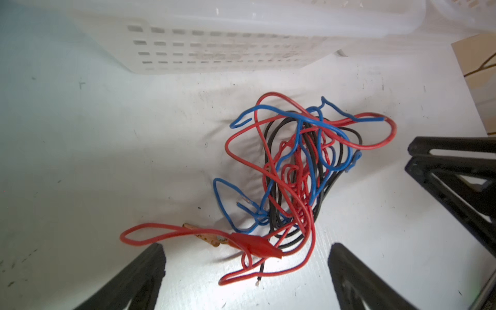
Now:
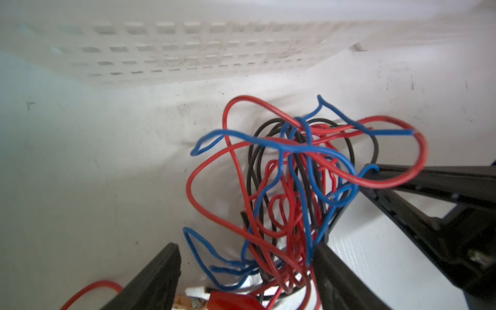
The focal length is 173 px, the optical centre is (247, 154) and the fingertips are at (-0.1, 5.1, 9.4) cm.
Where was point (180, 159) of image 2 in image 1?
[202, 135]
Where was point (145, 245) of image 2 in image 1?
[177, 198]
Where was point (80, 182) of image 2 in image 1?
[123, 148]
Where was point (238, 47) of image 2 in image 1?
[256, 48]
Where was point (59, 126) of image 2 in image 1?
[105, 103]
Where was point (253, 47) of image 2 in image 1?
[266, 48]
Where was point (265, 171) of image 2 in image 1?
[279, 147]
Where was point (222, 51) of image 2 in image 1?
[244, 50]
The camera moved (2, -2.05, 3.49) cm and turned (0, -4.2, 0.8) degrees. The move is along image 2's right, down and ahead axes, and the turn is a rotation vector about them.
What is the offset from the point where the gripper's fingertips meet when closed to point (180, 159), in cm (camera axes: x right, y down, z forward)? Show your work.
Match in image 1: (202, 135)
Lens distortion: small
Without the rotation = (202, 135) rotated by (0, 4.2, -0.8) degrees = (215, 136)
Parallax in x = 215 - 180 = 35 px
Pixels from centre = 215 - 247 = -32 px
Depth = (focal length × move right - pixels from centre × move ahead) / parallax = (173 × 2 - (-32) × 3.49) / 35 = (346 - (-111.68)) / 35 = 457.68 / 35 = 13.1 cm
Right of the camera = (x - centre x) × depth / focal length = (180 - 247) × 13.1 / 173 = -5.1 cm
Down from the camera = (y - centre y) × depth / focal length = (159 - 154) × 13.1 / 173 = 0.4 cm
Offset = (right, down, depth) - fingertips = (-5.1, 0.4, 13.1) - (-0.1, 5.1, 9.4) = (-5.0, -4.7, 3.7) cm
Would the fingertips close on that exact spot? no
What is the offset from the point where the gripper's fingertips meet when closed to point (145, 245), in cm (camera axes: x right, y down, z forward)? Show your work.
Match in image 1: (177, 198)
Lens distortion: small
Without the rotation = (177, 198) rotated by (0, 4.2, -0.8) degrees = (192, 198)
Parallax in x = 192 - 145 = 47 px
Pixels from centre = 192 - 247 = -55 px
Depth = (focal length × move right - pixels from centre × move ahead) / parallax = (173 × 2 - (-55) × 3.49) / 47 = (346 - (-191.95)) / 47 = 537.95 / 47 = 11.4 cm
Right of the camera ≈ -6.7 cm
Down from the camera ≈ 5.6 cm
Offset = (right, down, depth) - fingertips = (-6.7, 5.6, 11.4) - (-0.1, 5.1, 9.4) = (-6.6, 0.5, 2.0) cm
Would the fingertips close on that exact spot? no
